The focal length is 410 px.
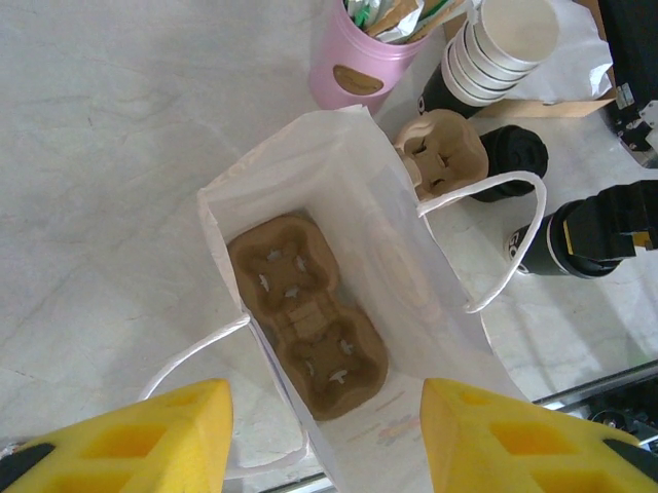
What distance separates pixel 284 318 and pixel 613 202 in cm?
33.0

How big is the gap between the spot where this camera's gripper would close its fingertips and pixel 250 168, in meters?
0.165

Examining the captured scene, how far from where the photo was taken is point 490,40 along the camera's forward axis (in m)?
0.377

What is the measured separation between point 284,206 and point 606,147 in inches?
20.83

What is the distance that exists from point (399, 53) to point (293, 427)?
0.410 meters

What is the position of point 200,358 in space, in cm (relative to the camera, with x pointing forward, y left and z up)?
(44.2, 13.4, -12.2)

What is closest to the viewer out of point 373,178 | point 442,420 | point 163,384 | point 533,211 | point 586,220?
point 442,420

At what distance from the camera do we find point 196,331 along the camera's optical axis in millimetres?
446

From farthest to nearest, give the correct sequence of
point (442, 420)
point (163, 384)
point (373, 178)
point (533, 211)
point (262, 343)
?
point (533, 211) → point (163, 384) → point (373, 178) → point (262, 343) → point (442, 420)

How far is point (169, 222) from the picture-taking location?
460 millimetres

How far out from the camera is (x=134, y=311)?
17.18 inches

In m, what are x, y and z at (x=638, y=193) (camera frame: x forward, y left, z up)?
(0.339, -0.268, 0.046)

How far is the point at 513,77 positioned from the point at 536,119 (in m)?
0.222

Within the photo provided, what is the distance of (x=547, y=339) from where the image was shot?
1.754ft

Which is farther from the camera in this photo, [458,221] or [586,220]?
[458,221]

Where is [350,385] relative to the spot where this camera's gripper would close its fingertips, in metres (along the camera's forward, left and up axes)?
(0.341, -0.028, -0.113)

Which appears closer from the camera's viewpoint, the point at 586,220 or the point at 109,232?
the point at 586,220

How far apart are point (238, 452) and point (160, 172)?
327mm

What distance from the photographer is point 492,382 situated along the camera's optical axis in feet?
0.839

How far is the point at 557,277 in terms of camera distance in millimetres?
554

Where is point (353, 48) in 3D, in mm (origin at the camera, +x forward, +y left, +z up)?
(400, -30, 198)

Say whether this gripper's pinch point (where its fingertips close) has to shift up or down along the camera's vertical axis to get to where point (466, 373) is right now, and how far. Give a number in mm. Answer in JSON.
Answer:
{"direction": "down", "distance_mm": 55}

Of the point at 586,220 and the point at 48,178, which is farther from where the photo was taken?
the point at 48,178

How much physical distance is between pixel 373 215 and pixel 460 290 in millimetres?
90

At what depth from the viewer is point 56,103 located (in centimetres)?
45.6

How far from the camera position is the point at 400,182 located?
0.249 m

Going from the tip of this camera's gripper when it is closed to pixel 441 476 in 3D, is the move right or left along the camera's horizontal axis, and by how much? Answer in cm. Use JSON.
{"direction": "right", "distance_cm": 2.3}
